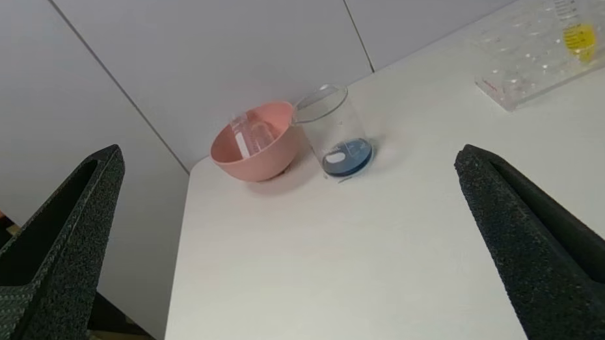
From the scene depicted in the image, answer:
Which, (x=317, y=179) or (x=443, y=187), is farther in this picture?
(x=317, y=179)

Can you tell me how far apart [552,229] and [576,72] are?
0.518 metres

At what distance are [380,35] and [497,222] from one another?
2.208 ft

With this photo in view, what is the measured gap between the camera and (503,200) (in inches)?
4.03

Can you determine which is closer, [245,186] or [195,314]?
[195,314]

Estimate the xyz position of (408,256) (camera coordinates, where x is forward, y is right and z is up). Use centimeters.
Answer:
(44.6, 10.7, -8.9)

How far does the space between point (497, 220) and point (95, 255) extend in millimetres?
95

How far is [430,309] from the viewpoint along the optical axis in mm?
394

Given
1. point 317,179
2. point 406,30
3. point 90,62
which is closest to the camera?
point 317,179

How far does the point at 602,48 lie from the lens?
53.0 centimetres

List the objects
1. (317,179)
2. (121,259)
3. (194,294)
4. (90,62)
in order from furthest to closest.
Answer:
(121,259), (90,62), (317,179), (194,294)

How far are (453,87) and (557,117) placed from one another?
0.497 feet

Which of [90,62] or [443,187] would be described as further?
[90,62]

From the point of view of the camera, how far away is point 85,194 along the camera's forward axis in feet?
0.301

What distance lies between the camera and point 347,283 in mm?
452

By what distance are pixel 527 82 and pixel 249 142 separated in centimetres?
40.1

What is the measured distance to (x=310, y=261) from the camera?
0.498 meters

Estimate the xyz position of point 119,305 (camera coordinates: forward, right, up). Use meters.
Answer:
(1.075, -0.491, -0.364)

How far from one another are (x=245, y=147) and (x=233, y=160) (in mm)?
33

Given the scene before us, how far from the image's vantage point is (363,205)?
527mm

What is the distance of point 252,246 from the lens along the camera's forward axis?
562mm

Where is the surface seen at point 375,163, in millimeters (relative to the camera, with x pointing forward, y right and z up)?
(574, 95, 9)

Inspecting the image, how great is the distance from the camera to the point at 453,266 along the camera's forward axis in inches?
16.39
